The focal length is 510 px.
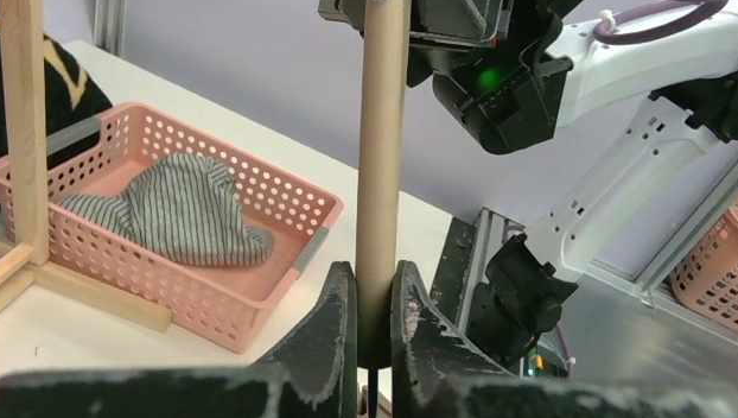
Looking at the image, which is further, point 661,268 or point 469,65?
point 661,268

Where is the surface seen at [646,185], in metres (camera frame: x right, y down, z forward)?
(0.261, -0.022, 0.473)

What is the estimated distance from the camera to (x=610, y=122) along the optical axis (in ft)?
2.493

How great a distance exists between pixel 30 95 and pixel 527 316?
1.592 feet

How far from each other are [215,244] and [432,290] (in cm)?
28.7

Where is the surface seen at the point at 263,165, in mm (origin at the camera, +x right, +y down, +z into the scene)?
(-126, -52, 622)

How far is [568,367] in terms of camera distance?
627 millimetres

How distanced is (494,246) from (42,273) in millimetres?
592

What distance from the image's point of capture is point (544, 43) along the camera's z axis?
0.313 metres

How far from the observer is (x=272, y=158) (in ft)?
2.600

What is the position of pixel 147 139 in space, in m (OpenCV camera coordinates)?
(-0.278, -0.088, 0.651)

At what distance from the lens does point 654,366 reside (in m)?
0.699

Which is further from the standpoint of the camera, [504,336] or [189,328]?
[504,336]

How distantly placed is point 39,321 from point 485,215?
25.33 inches

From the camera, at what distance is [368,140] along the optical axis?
0.128 metres

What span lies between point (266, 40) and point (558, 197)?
55.1 centimetres

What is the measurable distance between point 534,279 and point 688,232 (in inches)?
16.45

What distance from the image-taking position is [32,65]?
1.199 feet

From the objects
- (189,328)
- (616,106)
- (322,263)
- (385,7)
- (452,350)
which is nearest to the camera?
(452,350)

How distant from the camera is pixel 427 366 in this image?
0.256 feet

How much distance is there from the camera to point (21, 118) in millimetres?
390

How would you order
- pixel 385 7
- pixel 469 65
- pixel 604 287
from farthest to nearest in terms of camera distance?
pixel 604 287
pixel 469 65
pixel 385 7

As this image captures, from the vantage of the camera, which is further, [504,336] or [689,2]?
[504,336]
